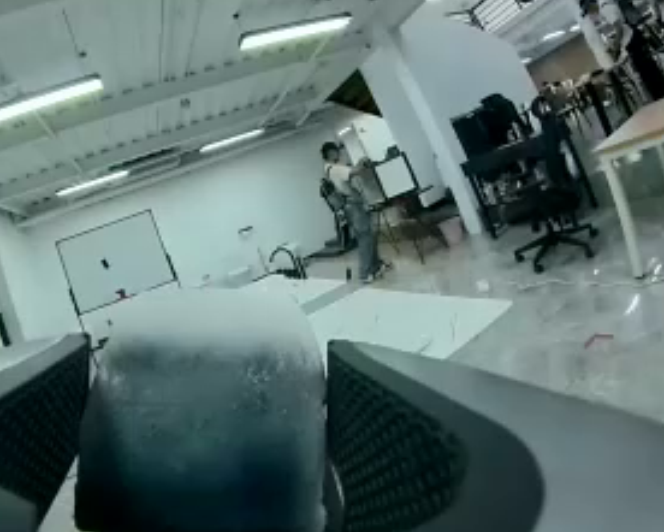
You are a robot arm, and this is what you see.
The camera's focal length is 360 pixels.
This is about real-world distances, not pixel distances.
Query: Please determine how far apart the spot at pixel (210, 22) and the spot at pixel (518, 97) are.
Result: 476.6 cm
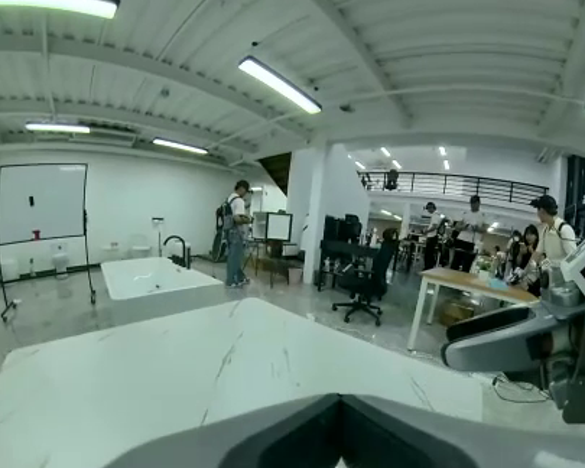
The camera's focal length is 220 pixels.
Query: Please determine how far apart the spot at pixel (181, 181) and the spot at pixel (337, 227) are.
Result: 408.0 cm
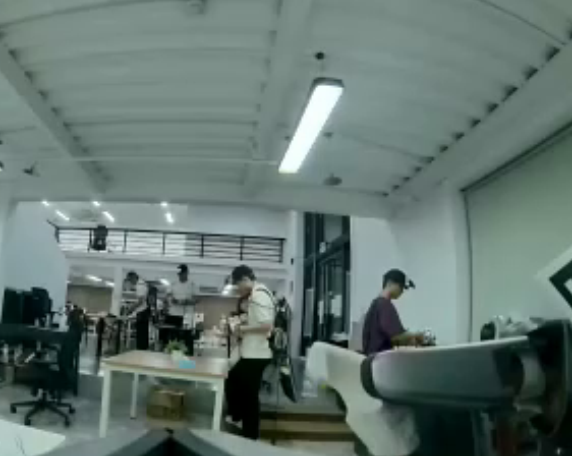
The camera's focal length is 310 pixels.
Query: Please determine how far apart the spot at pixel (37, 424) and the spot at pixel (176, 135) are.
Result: 317.2 cm
